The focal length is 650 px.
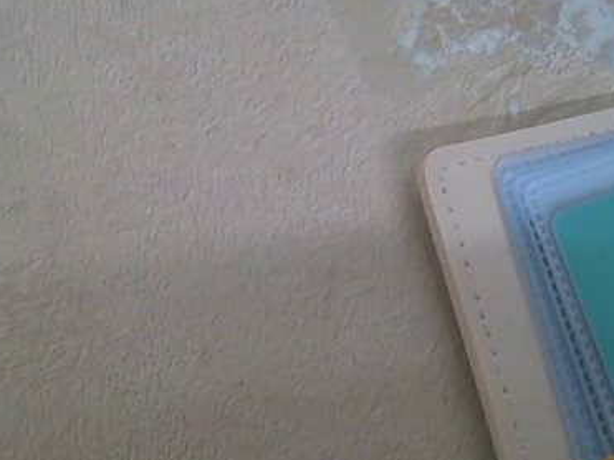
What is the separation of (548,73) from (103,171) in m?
0.081

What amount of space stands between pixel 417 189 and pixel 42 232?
65 millimetres

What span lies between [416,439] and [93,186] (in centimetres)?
6.9

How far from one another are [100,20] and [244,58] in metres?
0.026

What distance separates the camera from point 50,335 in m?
0.103

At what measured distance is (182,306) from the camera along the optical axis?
0.106 m

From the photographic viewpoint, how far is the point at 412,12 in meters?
0.119

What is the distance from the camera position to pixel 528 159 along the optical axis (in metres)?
0.115

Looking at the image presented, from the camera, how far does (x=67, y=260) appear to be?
0.106m

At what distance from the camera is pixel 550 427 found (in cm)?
10.7

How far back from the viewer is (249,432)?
10.4cm

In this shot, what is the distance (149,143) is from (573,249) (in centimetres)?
7.3

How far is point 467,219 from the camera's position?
0.368ft

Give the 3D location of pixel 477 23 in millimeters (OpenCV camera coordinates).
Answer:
(31, -37, 120)

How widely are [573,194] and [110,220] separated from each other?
7.8 centimetres

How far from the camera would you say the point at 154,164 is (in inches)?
4.32

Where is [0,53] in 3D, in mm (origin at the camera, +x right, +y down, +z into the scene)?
(-54, -31, 110)

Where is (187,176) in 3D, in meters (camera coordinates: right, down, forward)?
(-0.021, -0.009, 0.110)
